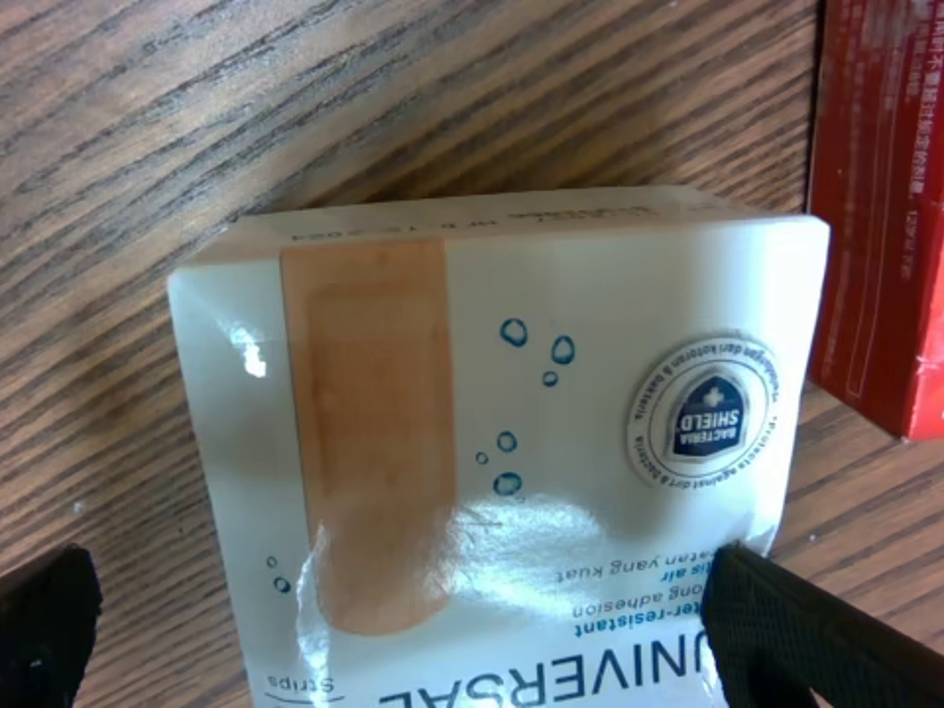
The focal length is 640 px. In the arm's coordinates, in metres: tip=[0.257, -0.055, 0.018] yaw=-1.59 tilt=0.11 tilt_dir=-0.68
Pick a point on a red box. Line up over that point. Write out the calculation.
Red box: at (919, 140)
Going straight down, the gripper lands at: (390, 585)
Gap right in the picture ≈ 0.070 m
Gap up in the picture ≈ 0.063 m
Picture right, in the arm's axes = (cos(yaw), sin(yaw)) = (cos(-1.59), sin(-1.59)) = (-0.019, -1.000)
Picture up, in the arm's axes = (-sin(yaw), cos(yaw)) = (1.000, -0.019)
Move = gap right · picture right + gap up · picture up = 0.070 · (-0.019, -1.000) + 0.063 · (1.000, -0.019) = (0.062, -0.071) m
Target = tip + move = (0.257, -0.055) + (0.062, -0.071) = (0.319, -0.126) m
Length of the move = √(0.062² + (-0.071)²) = 0.094 m
Lined up before the move (within 0.02 m)? 0.094 ≥ 0.02, so no
